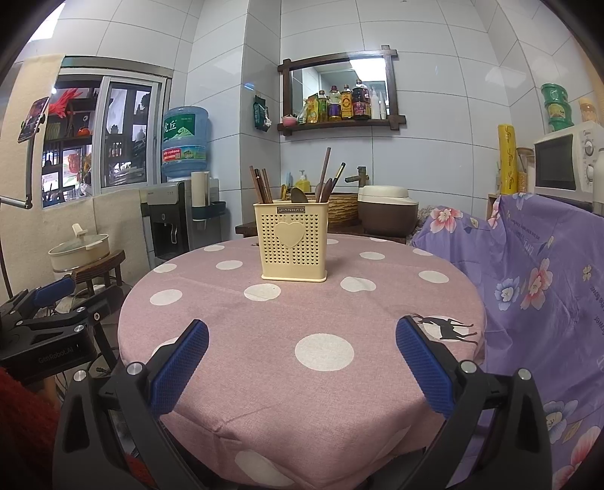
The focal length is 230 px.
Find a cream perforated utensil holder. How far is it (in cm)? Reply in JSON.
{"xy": [292, 232], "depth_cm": 43.1}
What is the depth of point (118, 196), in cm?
90.8
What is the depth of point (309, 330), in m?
0.298
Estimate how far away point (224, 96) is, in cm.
100.9
